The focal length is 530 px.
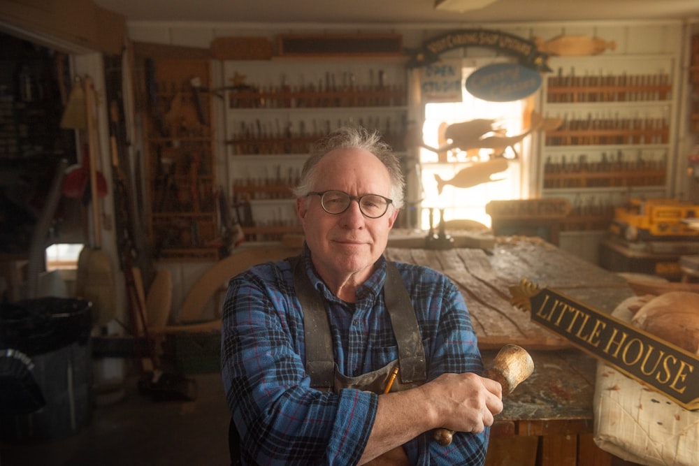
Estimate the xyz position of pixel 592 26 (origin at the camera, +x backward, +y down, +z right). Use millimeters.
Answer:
(-5688, -2232, 2621)

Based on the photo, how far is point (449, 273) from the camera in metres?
2.95

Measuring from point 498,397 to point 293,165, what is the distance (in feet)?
15.4

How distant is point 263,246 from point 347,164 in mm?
4409

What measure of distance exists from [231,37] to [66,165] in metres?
2.10

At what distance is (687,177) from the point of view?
19.2ft

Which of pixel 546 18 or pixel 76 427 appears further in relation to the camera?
pixel 546 18

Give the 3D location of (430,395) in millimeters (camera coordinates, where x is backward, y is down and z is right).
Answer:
(-1243, 382, 192)

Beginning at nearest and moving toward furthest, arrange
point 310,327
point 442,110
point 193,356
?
point 310,327 < point 193,356 < point 442,110

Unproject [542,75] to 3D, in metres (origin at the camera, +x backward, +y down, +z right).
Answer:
(-5.69, -1.71, 2.08)

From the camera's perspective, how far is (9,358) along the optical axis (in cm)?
326

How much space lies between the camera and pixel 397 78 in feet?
18.7

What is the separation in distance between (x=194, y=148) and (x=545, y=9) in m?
3.77

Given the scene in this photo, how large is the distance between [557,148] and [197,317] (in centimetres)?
429

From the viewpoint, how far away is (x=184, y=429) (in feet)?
13.0

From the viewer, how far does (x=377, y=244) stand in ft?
4.93

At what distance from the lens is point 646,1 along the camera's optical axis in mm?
4840

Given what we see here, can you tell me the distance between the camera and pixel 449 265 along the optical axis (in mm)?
3197

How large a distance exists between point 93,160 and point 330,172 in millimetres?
3669

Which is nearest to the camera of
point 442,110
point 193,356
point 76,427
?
point 76,427

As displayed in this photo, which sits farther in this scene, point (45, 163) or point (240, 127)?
point (240, 127)

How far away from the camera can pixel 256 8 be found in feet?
16.1

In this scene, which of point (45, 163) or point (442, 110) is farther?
point (442, 110)
